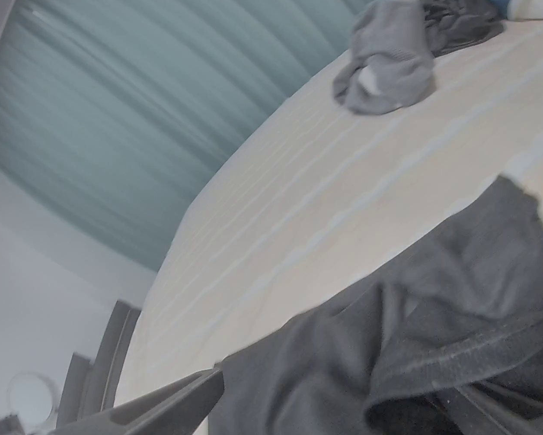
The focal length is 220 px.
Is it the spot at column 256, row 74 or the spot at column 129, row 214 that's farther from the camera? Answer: spot at column 129, row 214
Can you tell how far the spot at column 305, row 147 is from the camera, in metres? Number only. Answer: 0.404
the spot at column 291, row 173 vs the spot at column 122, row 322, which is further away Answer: spot at column 122, row 322
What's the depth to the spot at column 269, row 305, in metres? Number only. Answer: 0.210
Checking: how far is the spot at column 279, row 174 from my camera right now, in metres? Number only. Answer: 0.424
